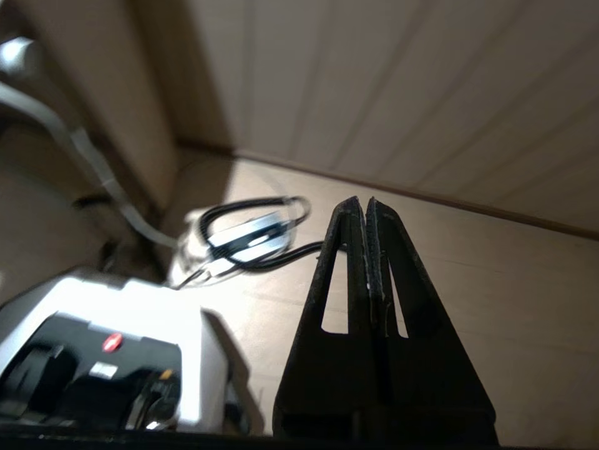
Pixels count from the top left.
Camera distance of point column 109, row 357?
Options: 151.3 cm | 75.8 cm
75.8 cm
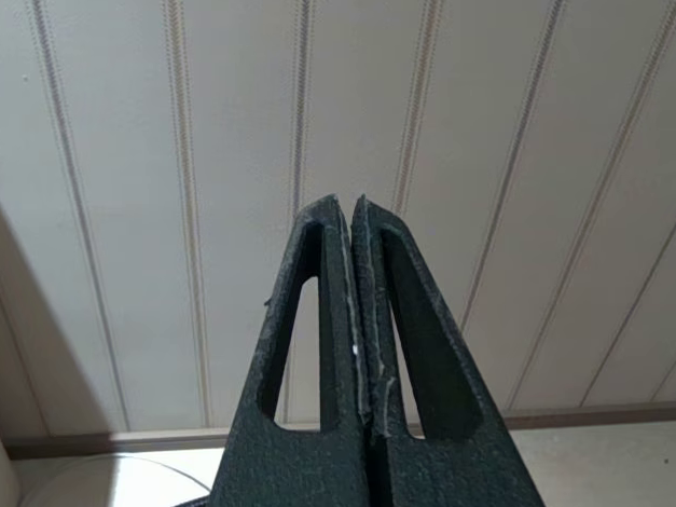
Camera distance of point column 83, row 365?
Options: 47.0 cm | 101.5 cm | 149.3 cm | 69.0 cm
101.5 cm
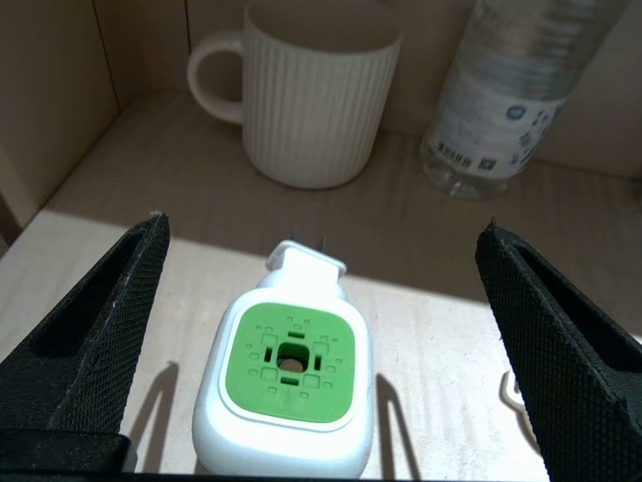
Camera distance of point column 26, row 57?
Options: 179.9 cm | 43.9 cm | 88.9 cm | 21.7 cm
21.7 cm
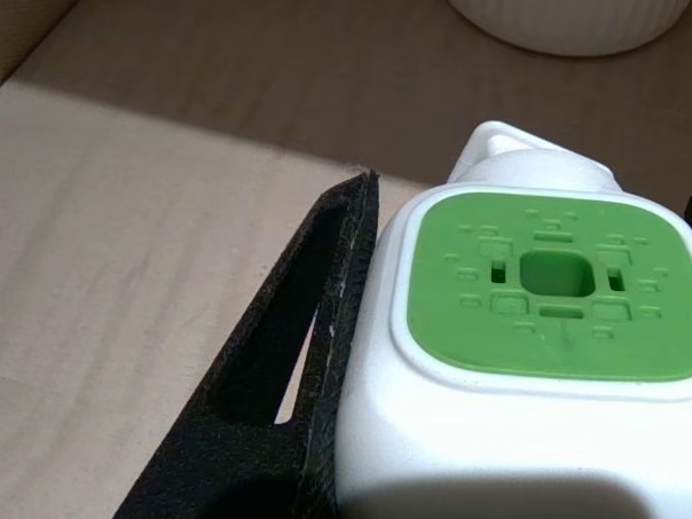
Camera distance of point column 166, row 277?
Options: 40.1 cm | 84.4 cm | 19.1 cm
19.1 cm
